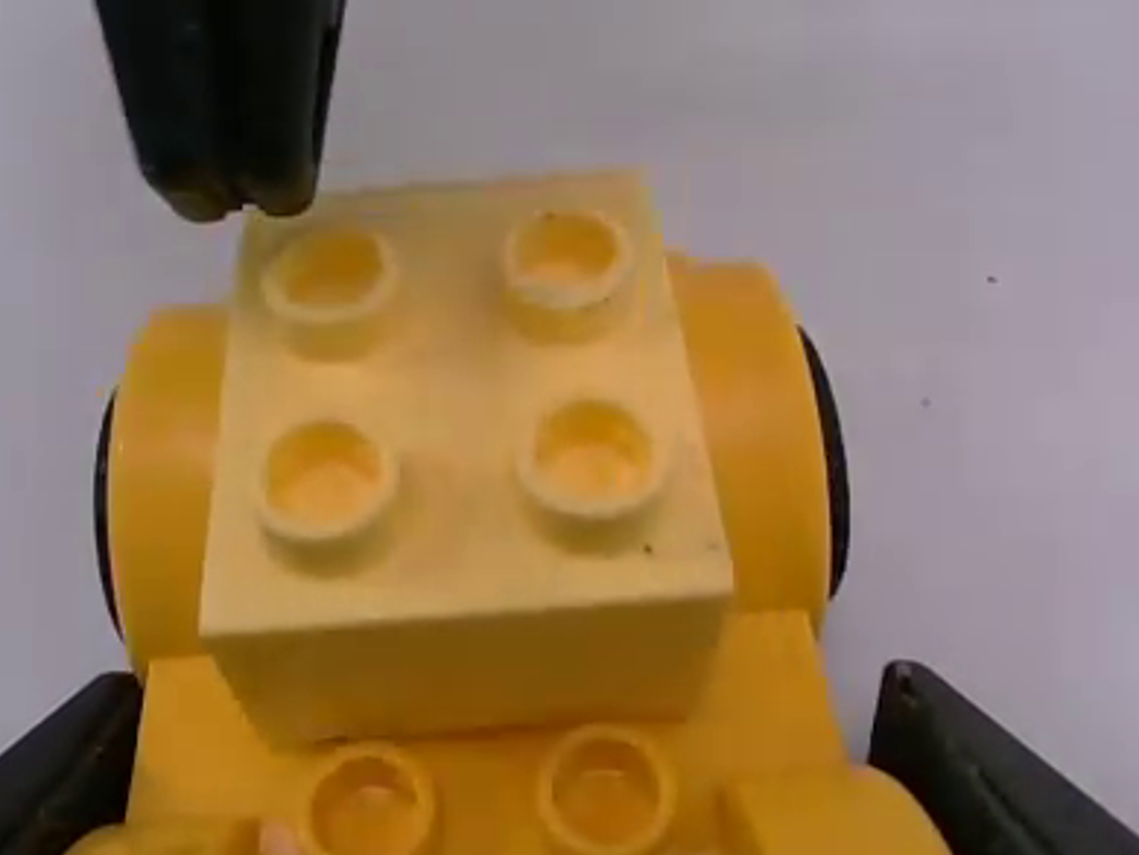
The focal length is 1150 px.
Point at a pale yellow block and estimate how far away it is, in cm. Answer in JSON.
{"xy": [462, 611], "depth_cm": 7.1}
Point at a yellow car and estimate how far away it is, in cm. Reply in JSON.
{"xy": [749, 687], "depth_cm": 8.6}
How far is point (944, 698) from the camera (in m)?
0.084
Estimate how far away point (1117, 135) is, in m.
0.158
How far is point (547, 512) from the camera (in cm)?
7.3
